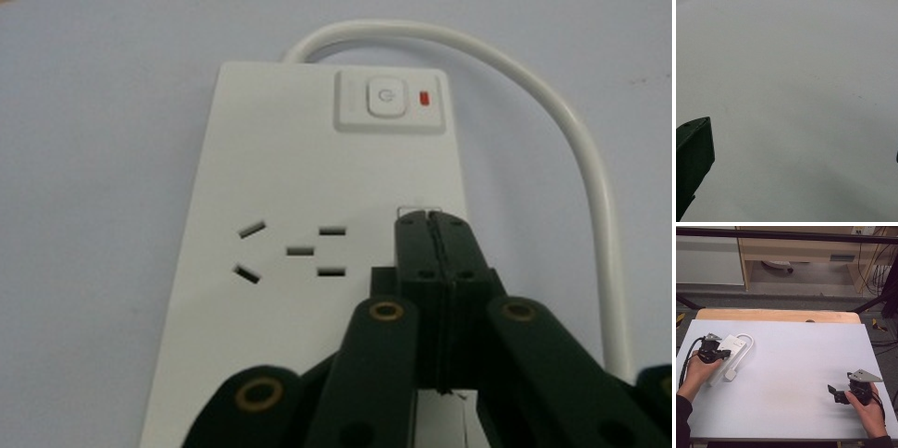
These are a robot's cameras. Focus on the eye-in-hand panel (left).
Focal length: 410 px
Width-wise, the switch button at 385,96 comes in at 1.3 cm.
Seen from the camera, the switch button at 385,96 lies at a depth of 14.3 cm.
